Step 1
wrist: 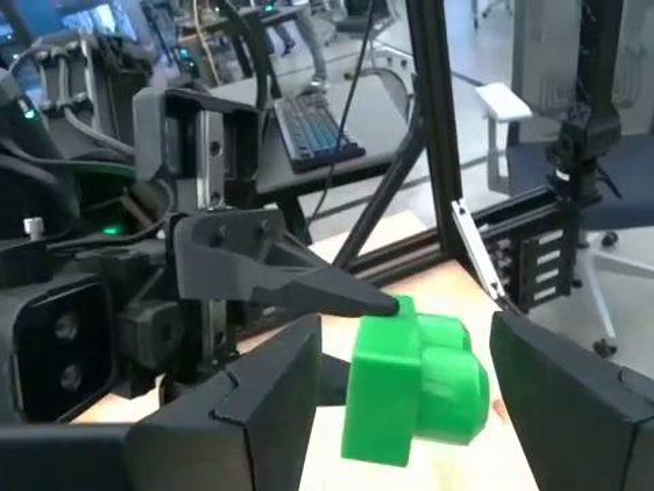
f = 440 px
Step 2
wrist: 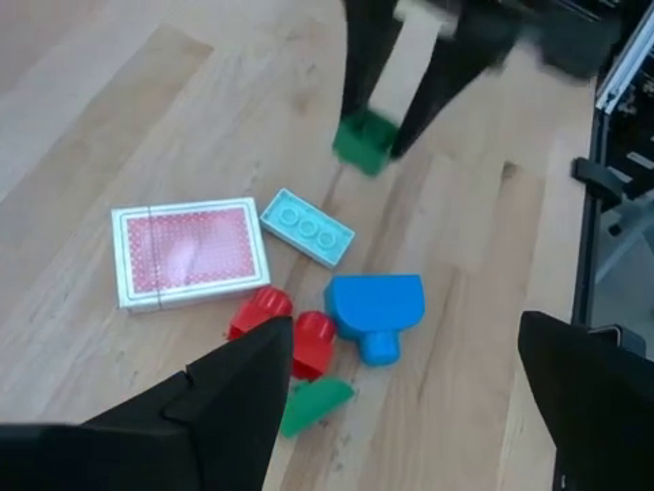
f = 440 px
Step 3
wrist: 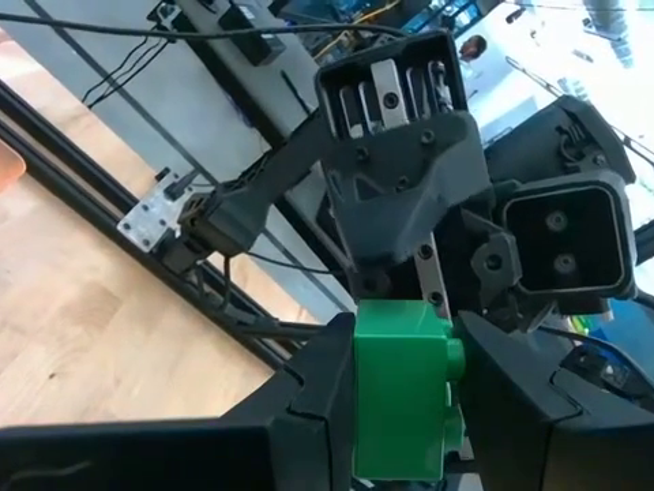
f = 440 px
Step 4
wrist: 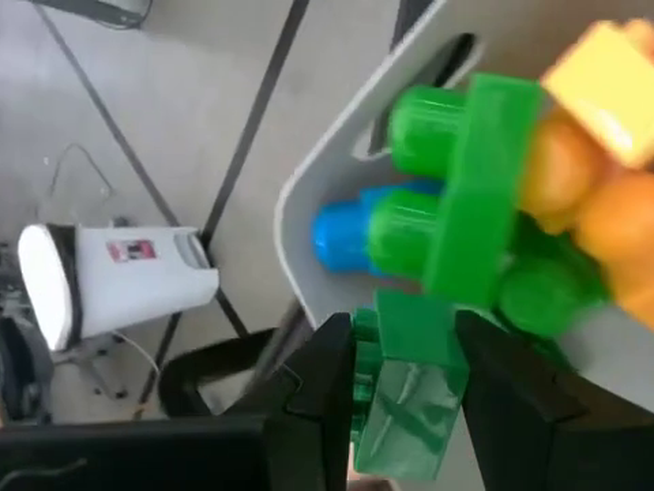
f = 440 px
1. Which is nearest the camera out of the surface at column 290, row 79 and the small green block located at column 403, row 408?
small green block located at column 403, row 408
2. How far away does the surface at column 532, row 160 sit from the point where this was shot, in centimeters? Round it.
12
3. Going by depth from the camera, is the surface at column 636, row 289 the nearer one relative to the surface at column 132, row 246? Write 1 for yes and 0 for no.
1
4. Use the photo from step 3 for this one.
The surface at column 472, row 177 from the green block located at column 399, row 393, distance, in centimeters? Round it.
9
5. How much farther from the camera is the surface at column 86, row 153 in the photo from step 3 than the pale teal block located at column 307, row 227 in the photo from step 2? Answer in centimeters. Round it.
30
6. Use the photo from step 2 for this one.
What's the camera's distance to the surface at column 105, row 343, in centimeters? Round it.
28
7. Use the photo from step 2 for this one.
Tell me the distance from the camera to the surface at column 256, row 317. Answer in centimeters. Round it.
27
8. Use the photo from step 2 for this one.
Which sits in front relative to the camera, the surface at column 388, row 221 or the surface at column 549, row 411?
surface at column 549, row 411
